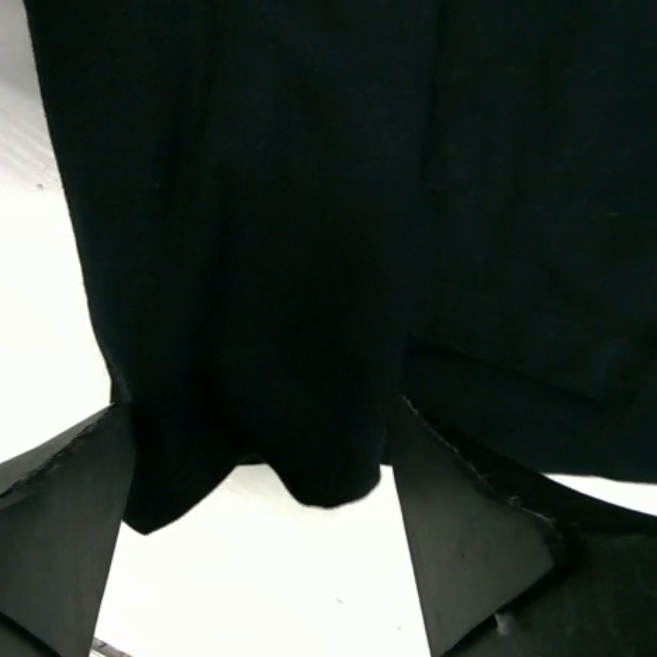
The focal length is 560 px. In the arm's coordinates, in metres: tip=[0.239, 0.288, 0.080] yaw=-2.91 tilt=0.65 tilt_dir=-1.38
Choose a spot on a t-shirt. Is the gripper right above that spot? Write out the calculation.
T-shirt: at (279, 210)
Where the gripper would land: (262, 367)
Offset right in the image ≈ 0.006 m
Offset up in the image ≈ 0.053 m
Image right, in the arm's axes = (cos(yaw), sin(yaw)) = (cos(-2.91), sin(-2.91)) = (-0.973, -0.230)
Image up, in the arm's axes = (-sin(yaw), cos(yaw)) = (0.230, -0.973)
Move = offset right × image right + offset up × image up = 0.006 × (-0.973, -0.230) + 0.053 × (0.230, -0.973) = (0.006, -0.053) m
Goal = tip + move = (0.239, 0.288) + (0.006, -0.053) = (0.245, 0.235) m
Length of the move = √(0.006² + (-0.053)²) = 0.053 m
Lined up (within 0.02 m)? 0.053 ≥ 0.02, so no
